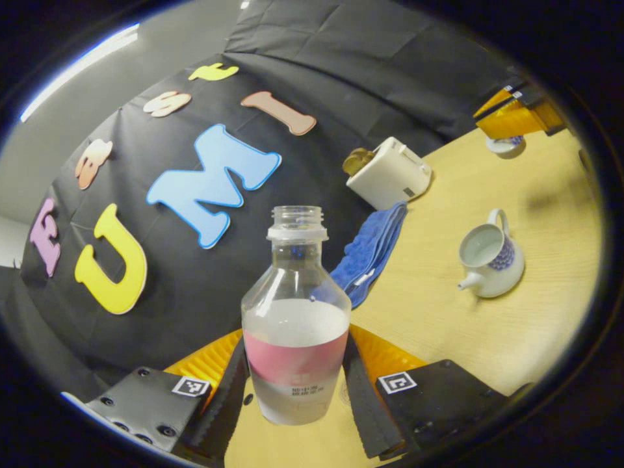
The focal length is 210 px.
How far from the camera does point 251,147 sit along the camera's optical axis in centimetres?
61.2

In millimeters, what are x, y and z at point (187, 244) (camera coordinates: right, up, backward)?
(-353, -33, -514)

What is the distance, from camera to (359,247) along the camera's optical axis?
0.577 metres

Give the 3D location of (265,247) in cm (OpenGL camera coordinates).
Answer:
(-13.1, -4.3, -57.3)

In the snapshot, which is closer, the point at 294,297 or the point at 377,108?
the point at 294,297

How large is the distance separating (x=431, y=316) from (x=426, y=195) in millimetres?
397

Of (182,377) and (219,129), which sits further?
(219,129)

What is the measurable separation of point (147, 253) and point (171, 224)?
0.131 meters

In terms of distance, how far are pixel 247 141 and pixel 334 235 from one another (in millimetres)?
460

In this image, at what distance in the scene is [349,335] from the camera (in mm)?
118

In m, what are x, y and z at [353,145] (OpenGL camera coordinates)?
(0.170, 0.390, -0.730)

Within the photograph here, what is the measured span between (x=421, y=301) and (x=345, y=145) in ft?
2.175

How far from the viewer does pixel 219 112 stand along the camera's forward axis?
60.7cm

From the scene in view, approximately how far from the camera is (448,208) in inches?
15.06

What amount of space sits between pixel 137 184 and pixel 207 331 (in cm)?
58.4

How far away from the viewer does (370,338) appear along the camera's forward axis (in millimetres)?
112

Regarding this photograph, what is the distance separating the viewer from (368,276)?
448 millimetres

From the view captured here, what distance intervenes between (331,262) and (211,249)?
14.04 inches

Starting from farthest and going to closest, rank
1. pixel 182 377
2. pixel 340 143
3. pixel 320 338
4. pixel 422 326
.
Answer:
pixel 340 143
pixel 422 326
pixel 320 338
pixel 182 377

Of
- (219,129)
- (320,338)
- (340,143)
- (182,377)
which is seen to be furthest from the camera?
(340,143)

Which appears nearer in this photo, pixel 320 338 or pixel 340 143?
pixel 320 338

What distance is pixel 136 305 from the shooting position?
0.431m

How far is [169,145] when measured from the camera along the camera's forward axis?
538 millimetres
